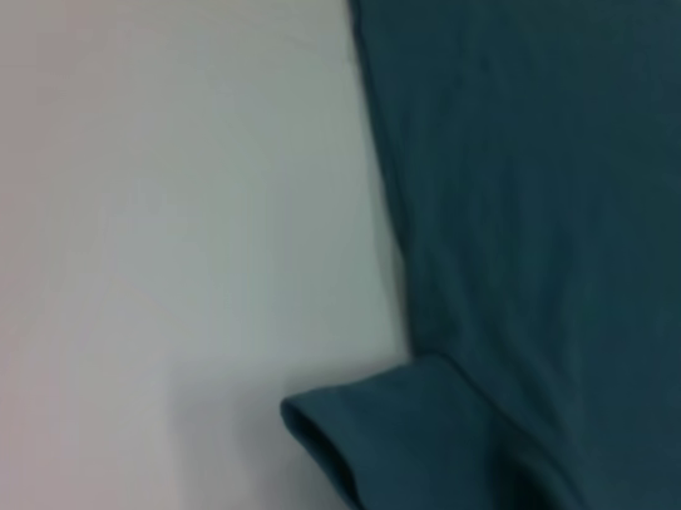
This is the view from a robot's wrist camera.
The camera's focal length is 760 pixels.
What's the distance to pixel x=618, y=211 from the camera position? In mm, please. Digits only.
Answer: 380
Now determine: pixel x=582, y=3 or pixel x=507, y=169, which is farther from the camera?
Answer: pixel x=582, y=3
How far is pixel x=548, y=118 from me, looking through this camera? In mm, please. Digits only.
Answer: 405
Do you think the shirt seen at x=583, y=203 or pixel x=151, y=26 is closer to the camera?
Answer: pixel x=151, y=26
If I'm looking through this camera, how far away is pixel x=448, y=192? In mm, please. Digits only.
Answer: 331
